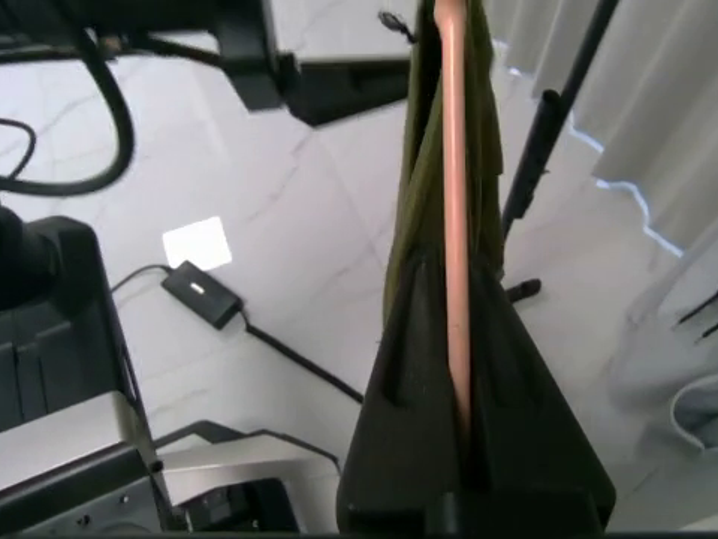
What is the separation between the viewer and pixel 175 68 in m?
1.773

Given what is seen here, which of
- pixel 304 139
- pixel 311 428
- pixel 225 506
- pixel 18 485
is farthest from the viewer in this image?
pixel 304 139

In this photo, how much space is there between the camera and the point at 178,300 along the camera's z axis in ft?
4.399

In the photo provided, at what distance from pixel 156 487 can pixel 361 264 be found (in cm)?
97.9

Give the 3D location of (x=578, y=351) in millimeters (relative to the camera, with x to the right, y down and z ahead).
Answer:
(586, 217, 1238)

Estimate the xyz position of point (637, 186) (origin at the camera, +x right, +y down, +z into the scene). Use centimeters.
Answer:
(87.0, -26.0, 142.4)

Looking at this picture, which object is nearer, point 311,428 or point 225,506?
point 225,506

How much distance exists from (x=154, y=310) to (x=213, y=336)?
179 mm

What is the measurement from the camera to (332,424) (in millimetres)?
1184

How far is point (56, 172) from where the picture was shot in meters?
1.563

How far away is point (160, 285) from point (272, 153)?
1.774 ft

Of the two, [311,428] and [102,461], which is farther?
[311,428]

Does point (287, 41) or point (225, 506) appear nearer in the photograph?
point (225, 506)

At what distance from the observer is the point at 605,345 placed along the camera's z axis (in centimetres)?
123.6

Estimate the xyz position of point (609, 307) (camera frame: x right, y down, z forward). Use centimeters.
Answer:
(70.2, 10.6, 128.9)

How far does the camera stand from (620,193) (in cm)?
146.4

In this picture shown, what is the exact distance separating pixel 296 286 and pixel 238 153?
521 millimetres

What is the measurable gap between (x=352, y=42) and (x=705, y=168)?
1.264 m

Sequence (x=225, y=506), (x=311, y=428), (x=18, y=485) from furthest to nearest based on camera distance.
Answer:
(x=311, y=428) → (x=225, y=506) → (x=18, y=485)

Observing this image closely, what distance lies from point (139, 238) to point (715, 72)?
5.070 ft

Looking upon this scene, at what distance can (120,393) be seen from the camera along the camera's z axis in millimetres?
473

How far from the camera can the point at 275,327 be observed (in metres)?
1.311

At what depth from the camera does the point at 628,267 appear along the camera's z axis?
134.2 cm
